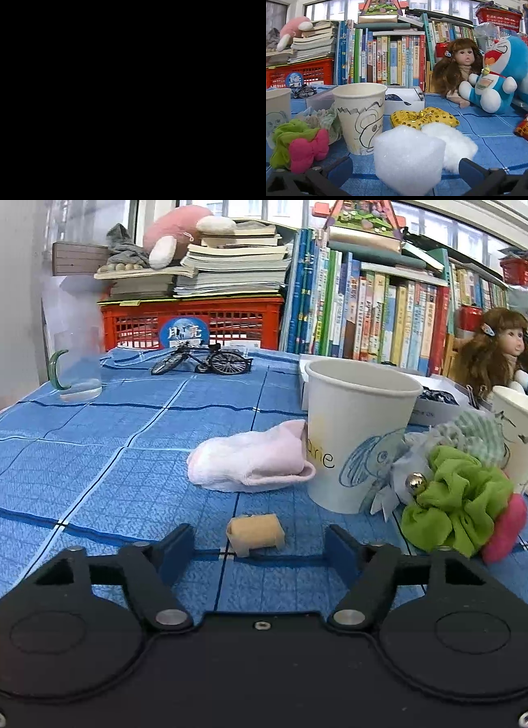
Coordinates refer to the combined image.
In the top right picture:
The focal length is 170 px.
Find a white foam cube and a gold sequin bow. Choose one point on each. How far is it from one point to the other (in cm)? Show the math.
White foam cube: at (408, 154), depth ≈ 12.8 cm
Gold sequin bow: at (424, 117), depth ≈ 27.7 cm
Gap across the image ≈ 4.0 cm
Depth gap = 27.7 - 12.8 = 14.9 cm
Total distance = √(gap across the image² + depth gap²) = √(4.0² + 14.9²) = 15.4 cm
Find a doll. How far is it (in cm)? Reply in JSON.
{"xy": [462, 68], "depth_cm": 52.6}
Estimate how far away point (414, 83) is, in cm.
66.4
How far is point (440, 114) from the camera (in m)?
0.287
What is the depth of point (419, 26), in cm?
58.3
